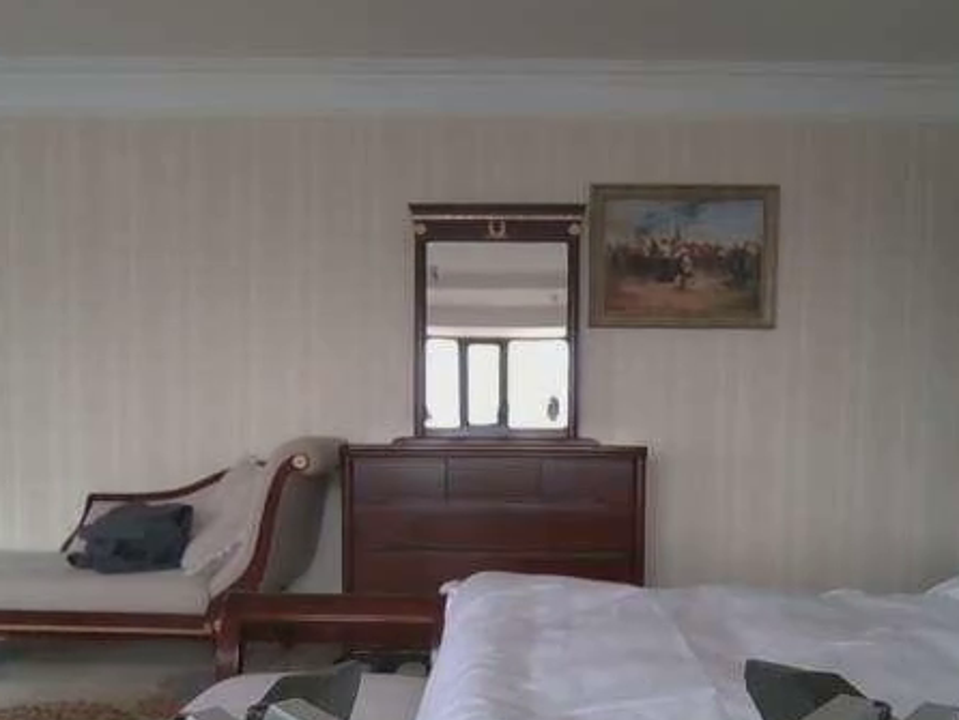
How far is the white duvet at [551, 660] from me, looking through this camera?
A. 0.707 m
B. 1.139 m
B.
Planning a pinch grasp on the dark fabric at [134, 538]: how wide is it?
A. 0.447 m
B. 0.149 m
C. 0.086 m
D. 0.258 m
D.
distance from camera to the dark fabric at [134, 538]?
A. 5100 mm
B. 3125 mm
B.
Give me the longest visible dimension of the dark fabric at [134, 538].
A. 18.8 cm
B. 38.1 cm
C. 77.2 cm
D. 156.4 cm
B.
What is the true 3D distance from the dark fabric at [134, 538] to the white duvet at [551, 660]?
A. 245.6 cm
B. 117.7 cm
A.
